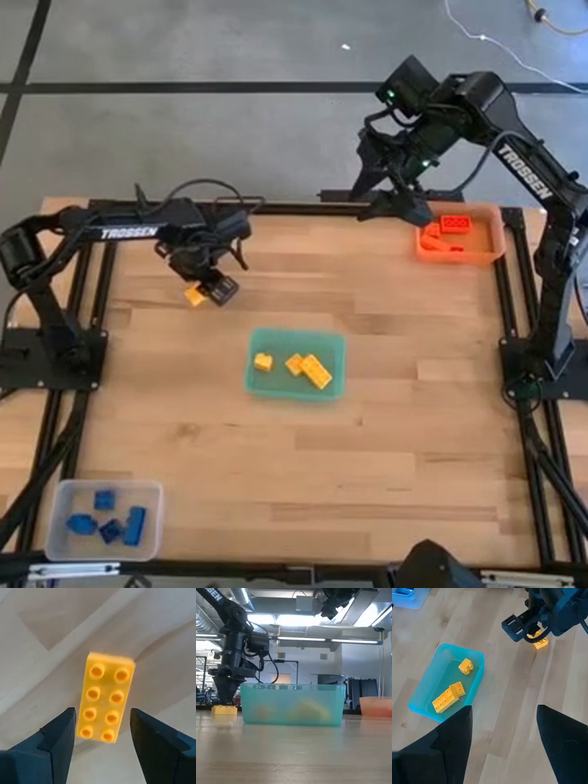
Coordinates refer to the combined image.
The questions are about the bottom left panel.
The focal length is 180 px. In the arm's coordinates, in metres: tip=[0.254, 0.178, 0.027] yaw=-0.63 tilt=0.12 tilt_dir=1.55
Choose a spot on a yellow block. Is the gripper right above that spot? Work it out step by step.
Yellow block: at (106, 698)
Where the gripper would land: (101, 710)
Offset right in the image ≈ 0.004 m
Offset up in the image ≈ 0.009 m
Image right, in the arm's axes = (cos(yaw), sin(yaw)) = (cos(-0.63), sin(-0.63)) = (0.808, -0.589)
Image up, in the arm's axes = (-sin(yaw), cos(yaw)) = (0.589, 0.808)
Move = offset right × image right + offset up × image up = 0.004 × (0.808, -0.589) + 0.009 × (0.589, 0.808) = (0.009, 0.005) m
New position = tip + move = (0.254, 0.178) + (0.009, 0.005) = (0.263, 0.183) m
Distance to move = √(0.009² + 0.005²) = 0.010 m
Lined up (within 0.02 m)? 0.010 < 0.02, so yes
